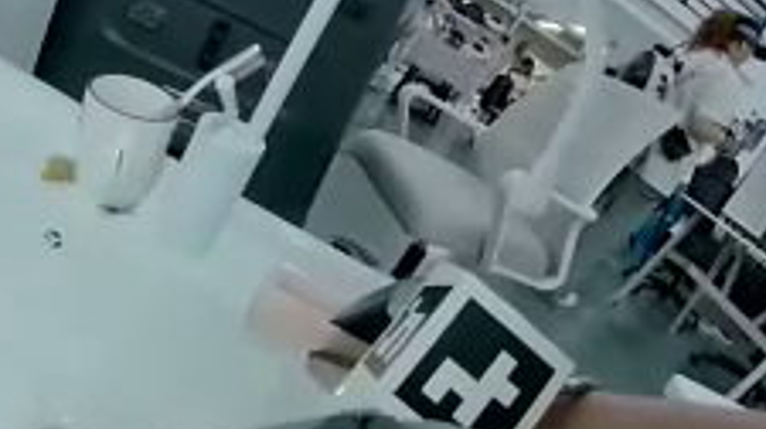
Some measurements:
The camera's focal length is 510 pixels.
> What's the span of the white cup at (124, 137) along its longest direction (centimeters)?
11.0
> What's the depth to the white cup at (124, 137) (centimeters)?
37.0
